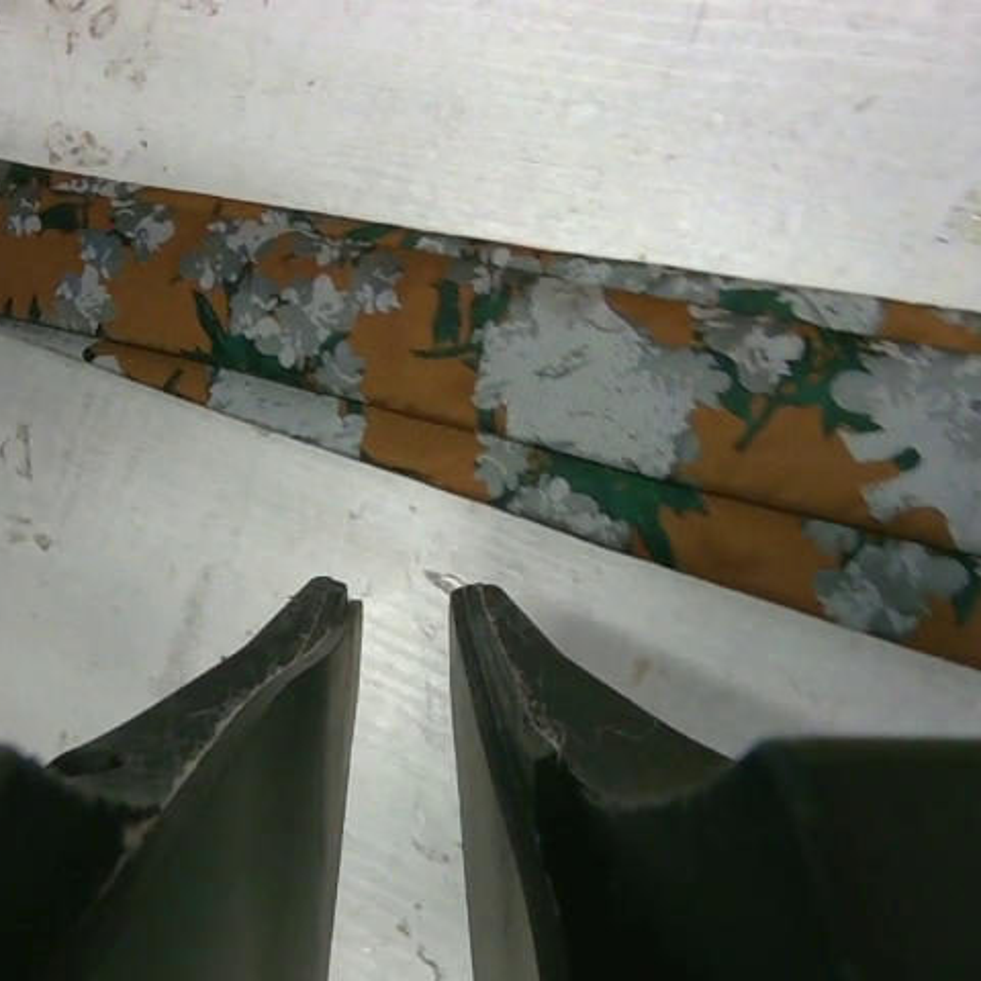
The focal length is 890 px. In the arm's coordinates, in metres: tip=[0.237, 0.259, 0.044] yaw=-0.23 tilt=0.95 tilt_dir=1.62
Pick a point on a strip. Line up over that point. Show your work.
Strip: at (622, 389)
Spot straight below the gripper: (474, 580)
Offset right in the picture ≈ 0.033 m
Offset up in the picture ≈ 0.036 m
Picture right, in the arm's axes = (cos(yaw), sin(yaw)) = (cos(-0.23), sin(-0.23)) = (0.974, -0.228)
Picture up, in the arm's axes = (-sin(yaw), cos(yaw)) = (0.228, 0.974)
Move = offset right × picture right + offset up × picture up = 0.033 × (0.974, -0.228) + 0.036 × (0.228, 0.974) = (0.040, 0.028) m
Goal = tip + move = (0.237, 0.259) + (0.040, 0.028) = (0.277, 0.287) m
Distance to move = √(0.040² + 0.028²) = 0.049 m
Lined up before the move (within 0.02 m)? 0.049 ≥ 0.02, so no
